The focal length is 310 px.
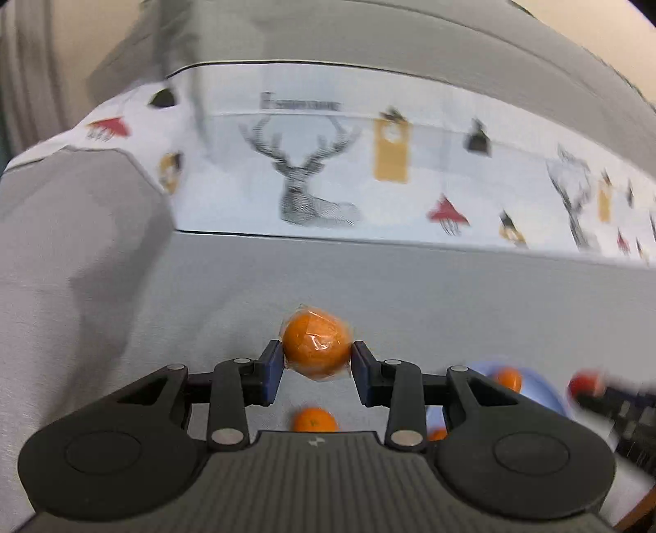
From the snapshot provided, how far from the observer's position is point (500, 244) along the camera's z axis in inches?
18.27

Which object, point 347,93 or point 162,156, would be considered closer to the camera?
point 162,156

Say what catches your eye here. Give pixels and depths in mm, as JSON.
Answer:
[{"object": "grey armrest", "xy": [74, 230], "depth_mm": 206}, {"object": "bowl", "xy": [545, 394], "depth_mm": 260}]

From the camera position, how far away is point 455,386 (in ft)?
0.262

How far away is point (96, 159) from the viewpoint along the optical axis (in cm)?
26.0

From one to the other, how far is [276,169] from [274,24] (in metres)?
0.257

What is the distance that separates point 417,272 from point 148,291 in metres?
0.350

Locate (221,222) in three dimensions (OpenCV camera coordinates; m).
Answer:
(-0.143, -0.074, 0.425)

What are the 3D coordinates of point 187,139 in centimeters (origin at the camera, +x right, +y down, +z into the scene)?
(-20.8, -21.3, 41.8)

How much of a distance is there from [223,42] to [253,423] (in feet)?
1.740

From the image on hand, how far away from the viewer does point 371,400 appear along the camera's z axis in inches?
4.00

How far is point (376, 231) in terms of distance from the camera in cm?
45.2

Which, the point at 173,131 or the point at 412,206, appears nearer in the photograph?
the point at 173,131

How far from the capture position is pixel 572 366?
0.301 meters

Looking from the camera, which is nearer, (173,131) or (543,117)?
(173,131)

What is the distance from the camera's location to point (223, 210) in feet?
1.442

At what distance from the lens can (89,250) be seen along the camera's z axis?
0.216 meters

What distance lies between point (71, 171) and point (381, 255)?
41.1cm
